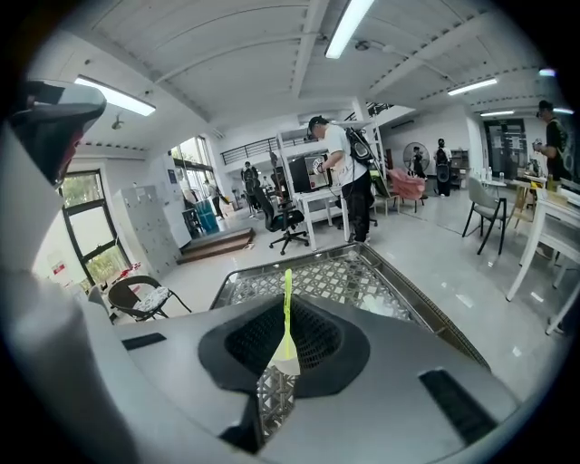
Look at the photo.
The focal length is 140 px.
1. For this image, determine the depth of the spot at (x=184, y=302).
1.337 metres.
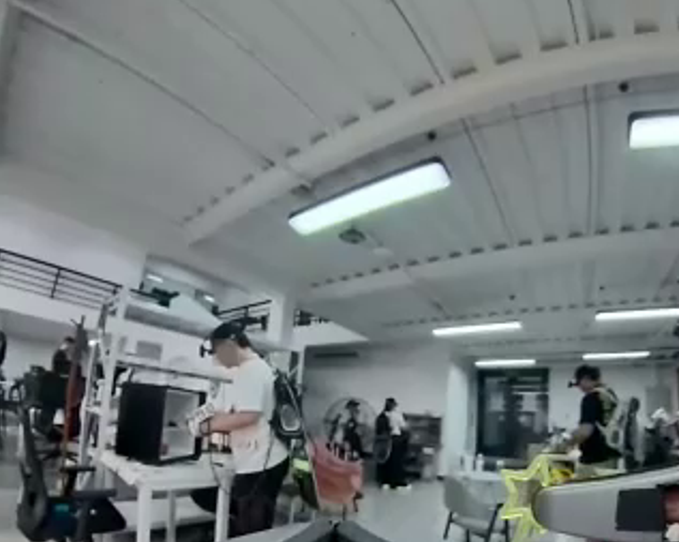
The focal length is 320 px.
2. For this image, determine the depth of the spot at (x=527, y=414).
5.085 metres.
